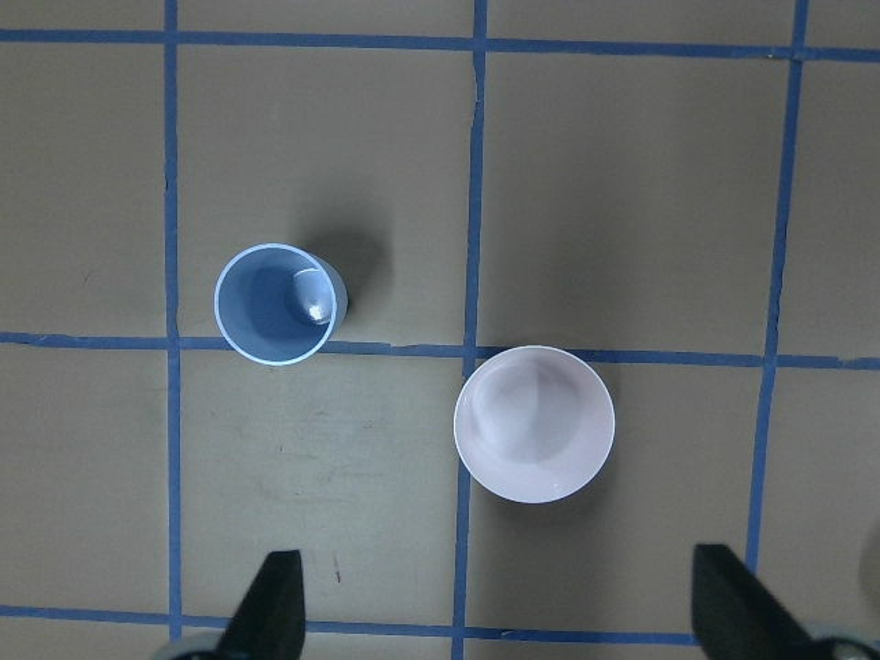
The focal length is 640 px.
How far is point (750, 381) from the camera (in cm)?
51.1
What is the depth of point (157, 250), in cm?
51.0
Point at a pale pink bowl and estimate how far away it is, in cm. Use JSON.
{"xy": [534, 424], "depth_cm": 51.6}
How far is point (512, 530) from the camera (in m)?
0.528
